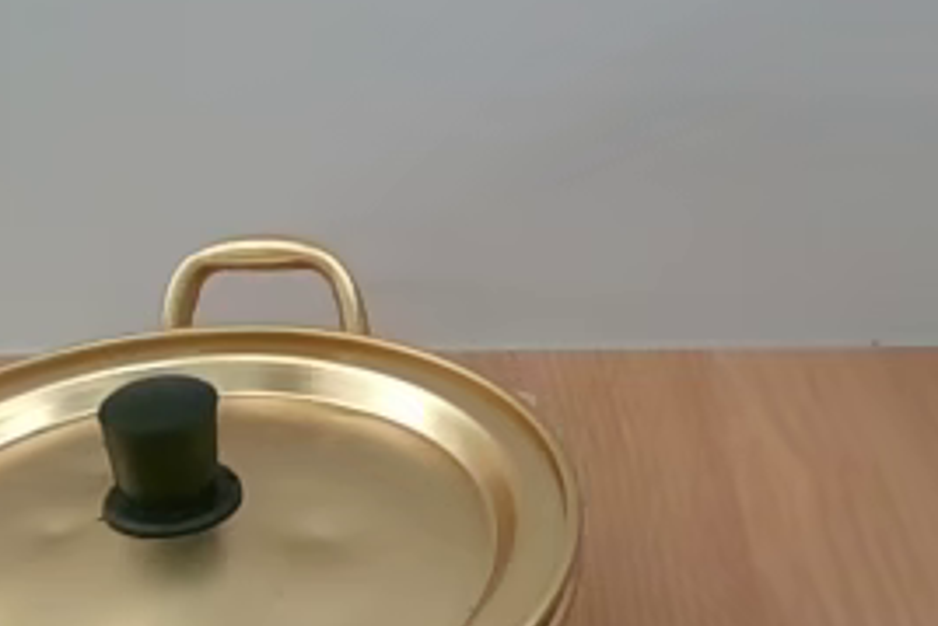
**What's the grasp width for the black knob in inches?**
Maybe 0.8 inches.

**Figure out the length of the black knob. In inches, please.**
Roughly 1.2 inches at its longest.

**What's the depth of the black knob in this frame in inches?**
Close to 10.1 inches.

